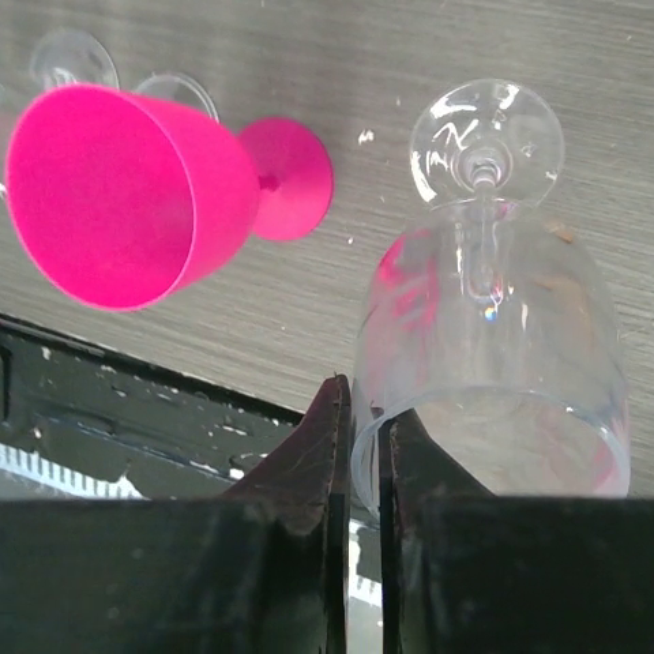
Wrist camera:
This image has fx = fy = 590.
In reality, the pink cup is 8 centimetres wide.
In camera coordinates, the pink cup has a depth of 28 centimetres.
